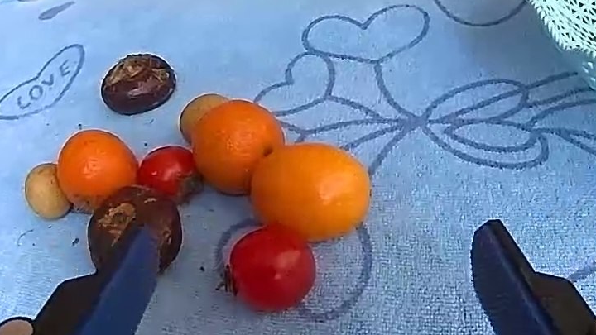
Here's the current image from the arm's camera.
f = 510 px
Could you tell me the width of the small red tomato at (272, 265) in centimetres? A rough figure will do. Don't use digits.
Three centimetres
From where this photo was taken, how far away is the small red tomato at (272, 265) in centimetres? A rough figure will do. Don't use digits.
Sixteen centimetres
